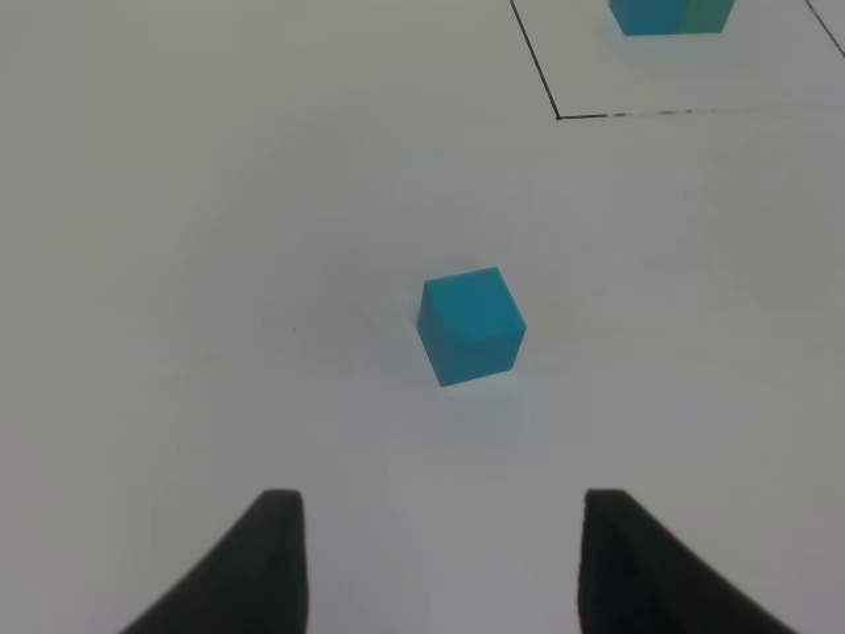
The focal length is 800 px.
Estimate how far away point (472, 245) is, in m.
0.465
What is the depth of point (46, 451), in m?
0.360
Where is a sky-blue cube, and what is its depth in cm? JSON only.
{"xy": [470, 324], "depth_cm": 37.8}
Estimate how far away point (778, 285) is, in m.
0.469
